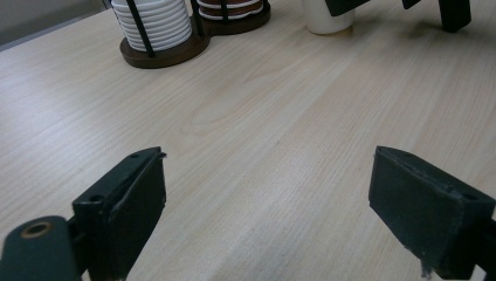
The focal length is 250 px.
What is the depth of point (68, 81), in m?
0.28
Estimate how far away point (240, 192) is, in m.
0.16
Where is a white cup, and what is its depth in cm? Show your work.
Location: (324, 24)
Edge pixels: (305, 16), (353, 16)
Size in pixels = 353 - 305 = 48 px
Real size ≈ 5.2 cm
Depth = focal length * real size / size in pixels = 250 * 5.2 / 48 = 27.1 cm
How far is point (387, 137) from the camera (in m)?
0.18
